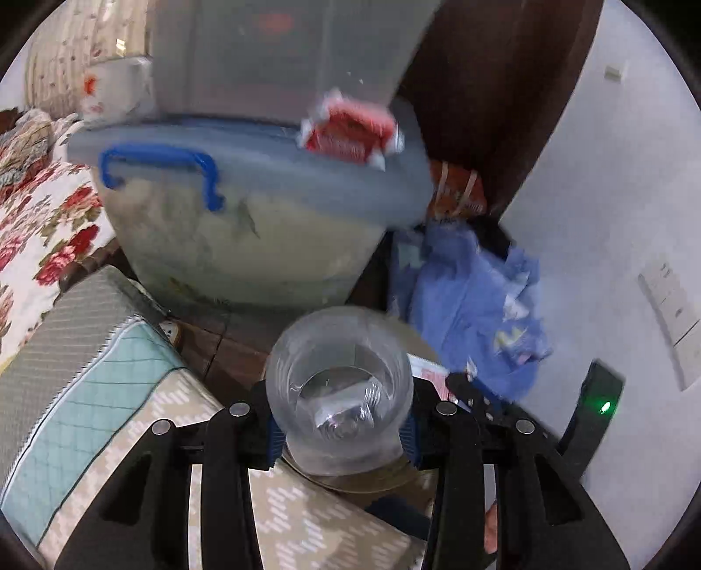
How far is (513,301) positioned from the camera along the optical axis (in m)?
0.604

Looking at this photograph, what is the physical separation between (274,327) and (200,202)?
0.230m

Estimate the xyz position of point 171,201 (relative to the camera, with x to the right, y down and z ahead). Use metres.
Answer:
(-0.179, -0.097, 0.224)

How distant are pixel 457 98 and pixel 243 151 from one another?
906mm

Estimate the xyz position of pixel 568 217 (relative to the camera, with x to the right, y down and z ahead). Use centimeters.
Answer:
(63.4, -21.9, 53.8)

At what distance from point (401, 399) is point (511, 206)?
1033mm

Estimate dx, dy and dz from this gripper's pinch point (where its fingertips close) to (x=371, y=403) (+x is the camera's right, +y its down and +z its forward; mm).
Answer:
(9, 2, -45)

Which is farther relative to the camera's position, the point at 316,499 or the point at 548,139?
the point at 548,139

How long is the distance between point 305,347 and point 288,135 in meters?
0.200

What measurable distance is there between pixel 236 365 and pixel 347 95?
45.9 centimetres

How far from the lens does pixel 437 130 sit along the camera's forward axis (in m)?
0.794

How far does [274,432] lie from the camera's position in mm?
71

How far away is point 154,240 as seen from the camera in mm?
274

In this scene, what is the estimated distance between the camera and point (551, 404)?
1.505ft

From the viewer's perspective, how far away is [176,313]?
0.436 m

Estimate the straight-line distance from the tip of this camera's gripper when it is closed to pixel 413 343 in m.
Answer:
0.211

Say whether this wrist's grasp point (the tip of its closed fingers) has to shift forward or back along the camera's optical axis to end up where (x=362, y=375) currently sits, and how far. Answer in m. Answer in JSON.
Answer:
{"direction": "back", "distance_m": 0.042}

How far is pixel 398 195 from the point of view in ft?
0.650

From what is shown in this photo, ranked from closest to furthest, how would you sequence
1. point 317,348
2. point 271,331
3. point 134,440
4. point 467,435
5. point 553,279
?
point 467,435
point 317,348
point 134,440
point 271,331
point 553,279

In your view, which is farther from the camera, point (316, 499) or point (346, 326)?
point (316, 499)

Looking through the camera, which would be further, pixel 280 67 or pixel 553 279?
pixel 553 279

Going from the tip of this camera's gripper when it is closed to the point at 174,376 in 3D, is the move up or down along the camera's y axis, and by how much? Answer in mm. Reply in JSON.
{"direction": "down", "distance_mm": 45}

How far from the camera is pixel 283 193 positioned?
19.7 cm

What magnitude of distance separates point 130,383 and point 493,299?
0.716m

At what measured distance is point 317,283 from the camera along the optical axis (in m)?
0.306

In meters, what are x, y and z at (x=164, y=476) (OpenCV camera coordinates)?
(-0.045, 0.046, 0.044)

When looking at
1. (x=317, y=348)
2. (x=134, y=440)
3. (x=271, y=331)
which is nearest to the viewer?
(x=317, y=348)
